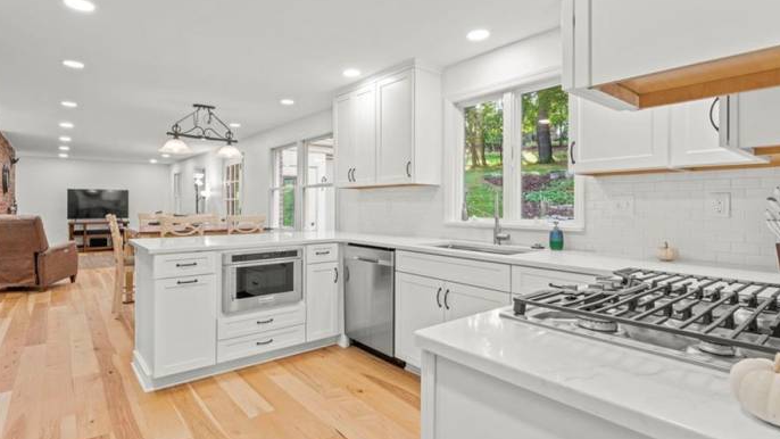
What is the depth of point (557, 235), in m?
2.721
